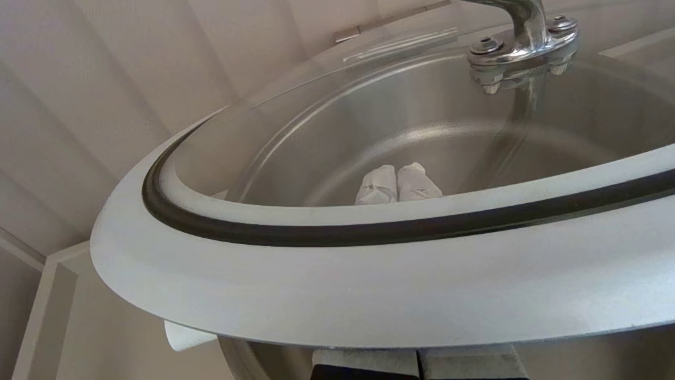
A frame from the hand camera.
The camera sees the surface at (86,120) at a depth of 402 mm.
The surface at (129,61) appears at a camera distance of 382 mm.
Relative to the camera, the surface at (397,13) sits at a depth of 406 mm.
Taking depth into account, the surface at (86,120) and the surface at (69,307) are 188 mm apart.
A straight line from the surface at (129,61) to the surface at (47,264) would be 239 mm long.
